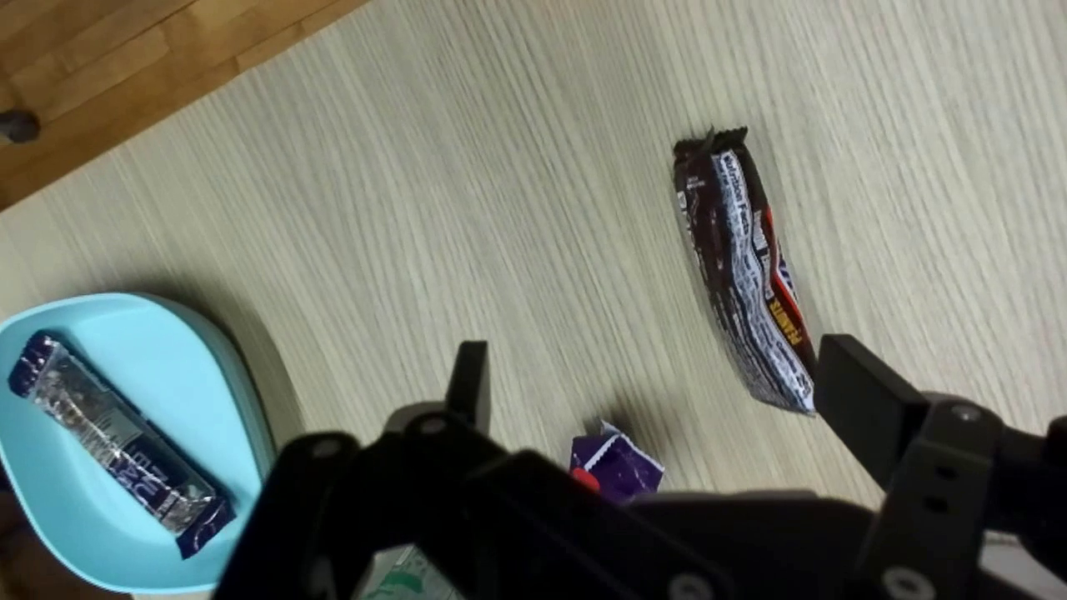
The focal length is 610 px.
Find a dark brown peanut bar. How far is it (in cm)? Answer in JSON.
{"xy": [743, 276], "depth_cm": 24.8}
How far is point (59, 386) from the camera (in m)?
0.362
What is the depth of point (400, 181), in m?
0.308
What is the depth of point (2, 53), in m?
1.316
